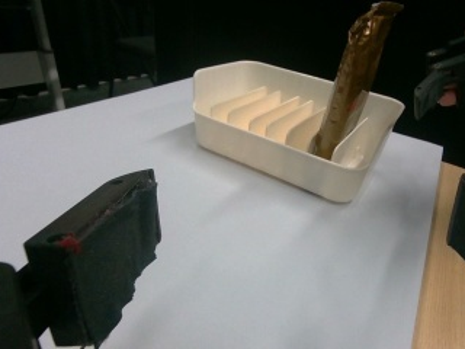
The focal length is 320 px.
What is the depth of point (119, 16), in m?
2.012
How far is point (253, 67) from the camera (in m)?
0.458
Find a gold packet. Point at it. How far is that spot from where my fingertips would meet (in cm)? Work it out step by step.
Where the fingertips would meet: pixel (303, 192), depth ~ 11.2 cm
Gold packet: pixel (368, 34), depth ~ 27.2 cm
Forward = object depth - fingertip depth = 27.2 - 11.2 = 16.0 cm
Right of the fingertips ~ 7.2 cm
Down from the fingertips ~ -12.8 cm
Distance = sqrt(forward**2 + right**2 + down**2) = sqrt(16.0**2 + 7.2**2 + (-12.8)**2) = 21.7 cm
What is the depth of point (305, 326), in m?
0.212
